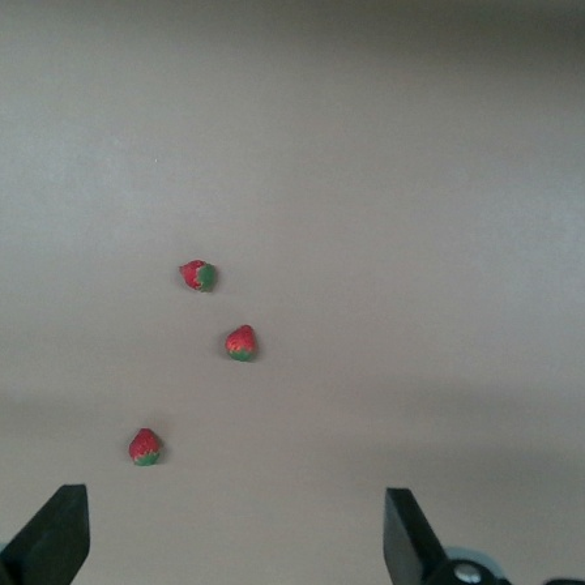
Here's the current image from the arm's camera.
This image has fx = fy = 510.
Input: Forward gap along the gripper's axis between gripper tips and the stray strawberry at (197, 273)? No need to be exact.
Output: ~14 inches
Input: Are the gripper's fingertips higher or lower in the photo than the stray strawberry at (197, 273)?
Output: lower
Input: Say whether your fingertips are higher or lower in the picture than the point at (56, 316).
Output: lower
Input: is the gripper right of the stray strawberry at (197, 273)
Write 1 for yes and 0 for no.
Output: 1
